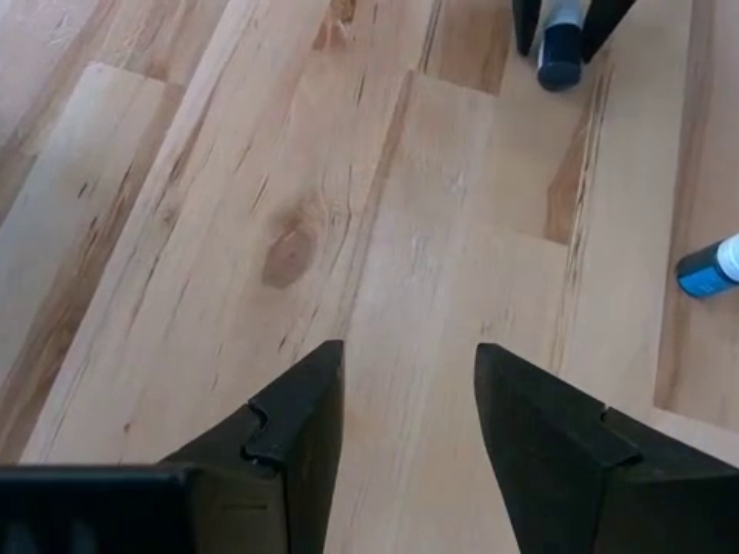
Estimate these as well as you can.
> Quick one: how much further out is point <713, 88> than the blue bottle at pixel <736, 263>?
6.1cm.
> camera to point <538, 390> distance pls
8.2cm.
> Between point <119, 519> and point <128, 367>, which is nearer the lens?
Point <119, 519>.
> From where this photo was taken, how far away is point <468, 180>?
21.6cm.
